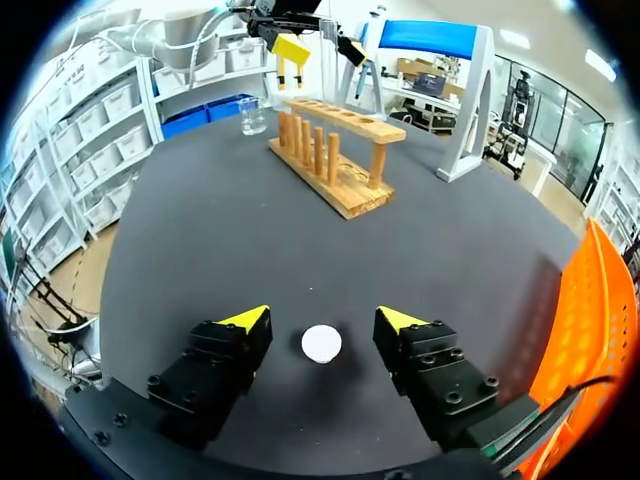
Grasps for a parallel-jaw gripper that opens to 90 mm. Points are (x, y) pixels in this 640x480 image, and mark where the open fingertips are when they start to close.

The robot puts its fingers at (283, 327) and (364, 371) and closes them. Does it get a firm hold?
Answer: Yes

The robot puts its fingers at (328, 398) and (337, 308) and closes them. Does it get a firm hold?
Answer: Yes

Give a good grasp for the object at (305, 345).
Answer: [[288, 353], [356, 346]]

